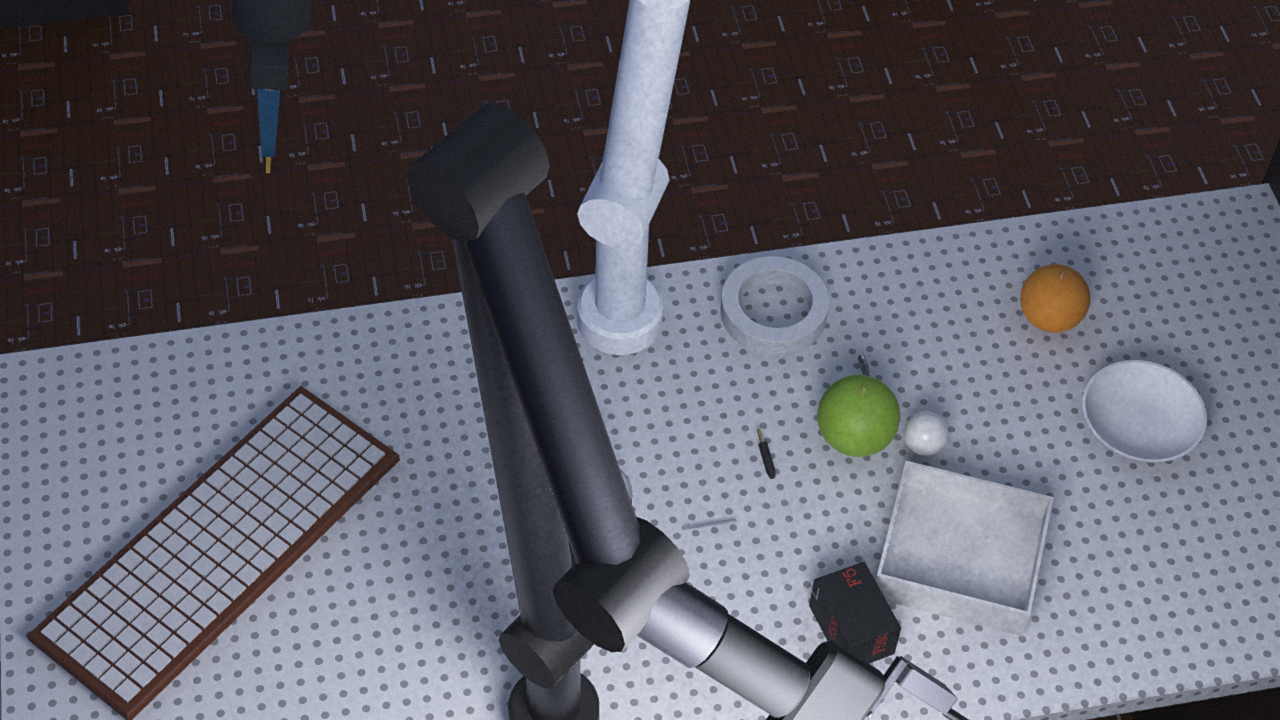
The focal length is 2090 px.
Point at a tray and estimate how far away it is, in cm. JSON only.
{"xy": [964, 548], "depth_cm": 198.4}
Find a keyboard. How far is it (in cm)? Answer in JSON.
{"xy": [212, 552], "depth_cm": 194.3}
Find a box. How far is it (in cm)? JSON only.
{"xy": [855, 613], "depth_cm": 188.5}
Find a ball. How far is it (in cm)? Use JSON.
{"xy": [926, 433], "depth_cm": 201.7}
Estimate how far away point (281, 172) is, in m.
3.479
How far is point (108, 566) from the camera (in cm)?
193.5
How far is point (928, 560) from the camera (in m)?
1.975
